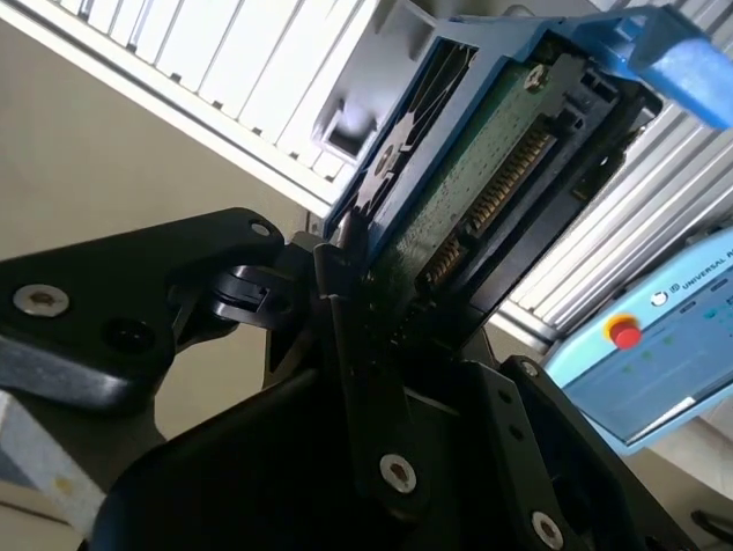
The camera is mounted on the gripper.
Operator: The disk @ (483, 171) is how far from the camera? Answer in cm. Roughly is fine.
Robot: About 10 centimetres.
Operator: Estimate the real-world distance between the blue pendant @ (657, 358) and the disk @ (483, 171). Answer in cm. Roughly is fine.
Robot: About 54 centimetres.
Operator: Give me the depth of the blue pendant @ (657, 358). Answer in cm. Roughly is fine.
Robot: About 52 centimetres.
